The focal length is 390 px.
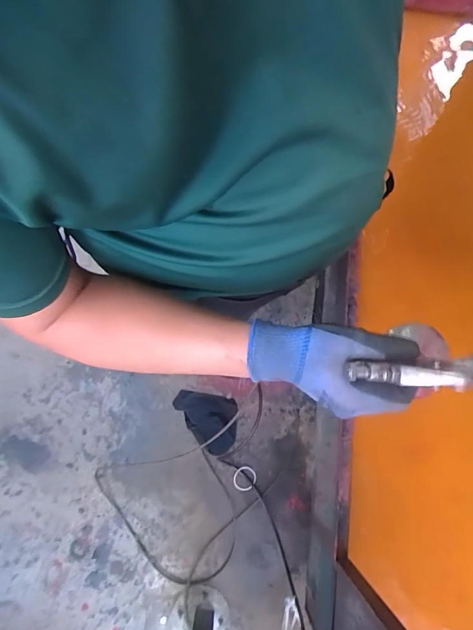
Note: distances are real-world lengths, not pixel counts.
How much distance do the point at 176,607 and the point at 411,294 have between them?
1.29 meters

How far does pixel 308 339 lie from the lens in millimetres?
377

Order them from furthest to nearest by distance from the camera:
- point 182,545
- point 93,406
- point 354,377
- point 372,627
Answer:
point 93,406, point 182,545, point 372,627, point 354,377

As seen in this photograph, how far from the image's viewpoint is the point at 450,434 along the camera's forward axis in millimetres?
1113

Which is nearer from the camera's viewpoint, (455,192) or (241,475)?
(455,192)

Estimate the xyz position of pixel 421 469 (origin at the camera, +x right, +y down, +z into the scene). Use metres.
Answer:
(0.511, 0.429, 1.091)

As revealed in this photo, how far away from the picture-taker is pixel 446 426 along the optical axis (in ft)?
3.68

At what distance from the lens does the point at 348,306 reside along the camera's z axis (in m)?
1.05

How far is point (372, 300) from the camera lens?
117.0cm

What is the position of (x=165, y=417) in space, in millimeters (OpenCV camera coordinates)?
(-285, 411, 1575)

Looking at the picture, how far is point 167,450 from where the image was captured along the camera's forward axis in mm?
1511

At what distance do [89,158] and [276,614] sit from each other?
149.1 cm

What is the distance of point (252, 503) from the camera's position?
1.43m

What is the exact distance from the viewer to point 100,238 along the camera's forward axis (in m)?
0.37

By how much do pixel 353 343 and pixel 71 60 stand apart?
0.29m

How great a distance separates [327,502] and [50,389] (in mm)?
1129

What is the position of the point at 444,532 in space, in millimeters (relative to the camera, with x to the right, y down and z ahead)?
(536, 561, 1017)

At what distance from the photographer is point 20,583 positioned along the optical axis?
4.675 ft

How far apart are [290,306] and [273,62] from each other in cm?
126.2

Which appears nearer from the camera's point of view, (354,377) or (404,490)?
(354,377)

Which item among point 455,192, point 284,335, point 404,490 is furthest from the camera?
point 455,192

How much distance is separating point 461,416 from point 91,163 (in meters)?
1.21

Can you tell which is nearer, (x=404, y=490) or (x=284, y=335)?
(x=284, y=335)
